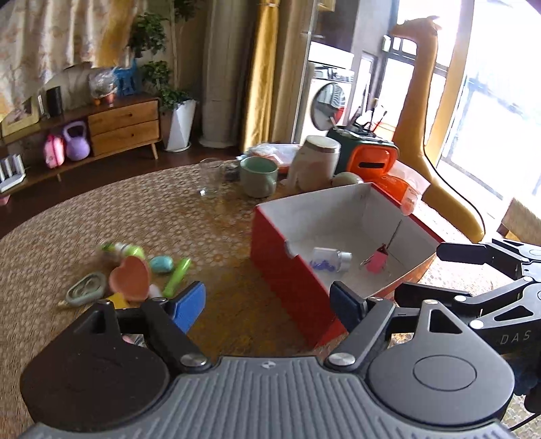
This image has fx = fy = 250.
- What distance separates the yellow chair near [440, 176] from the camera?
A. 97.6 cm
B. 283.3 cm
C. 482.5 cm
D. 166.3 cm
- A
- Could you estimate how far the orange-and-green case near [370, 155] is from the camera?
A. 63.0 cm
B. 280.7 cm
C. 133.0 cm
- A
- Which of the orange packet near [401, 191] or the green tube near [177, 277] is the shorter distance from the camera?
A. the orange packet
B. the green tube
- B
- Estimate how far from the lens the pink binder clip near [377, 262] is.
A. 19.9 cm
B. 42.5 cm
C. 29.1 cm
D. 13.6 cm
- B
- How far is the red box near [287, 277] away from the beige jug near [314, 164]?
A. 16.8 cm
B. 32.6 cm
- B
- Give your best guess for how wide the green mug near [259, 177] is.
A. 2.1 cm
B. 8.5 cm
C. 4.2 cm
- B
